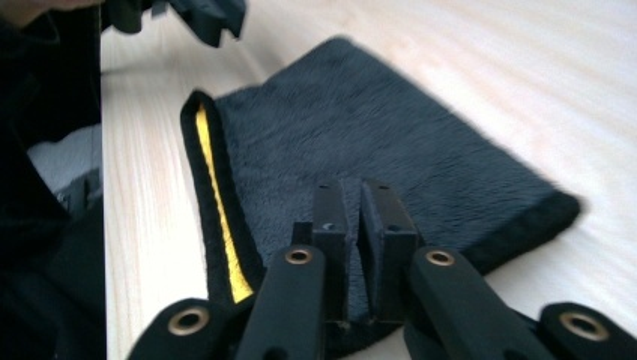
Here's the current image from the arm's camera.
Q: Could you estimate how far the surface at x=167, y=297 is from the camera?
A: It's about 0.170m away.
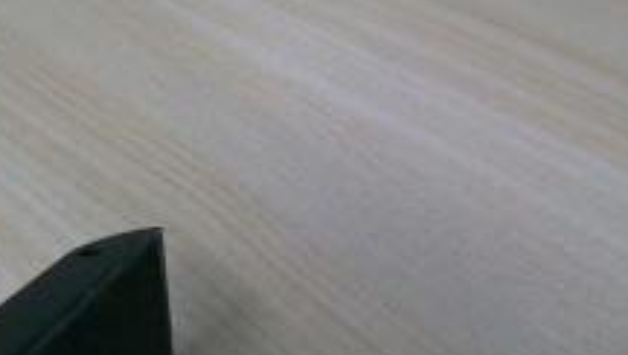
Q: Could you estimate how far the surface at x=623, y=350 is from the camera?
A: It's about 0.095m away.
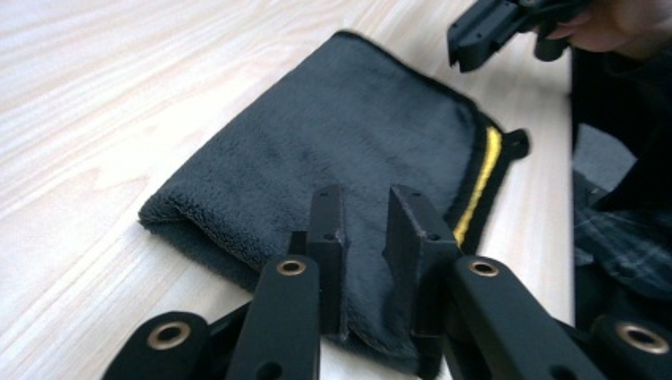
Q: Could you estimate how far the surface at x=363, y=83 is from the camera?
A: It's about 0.242m away.
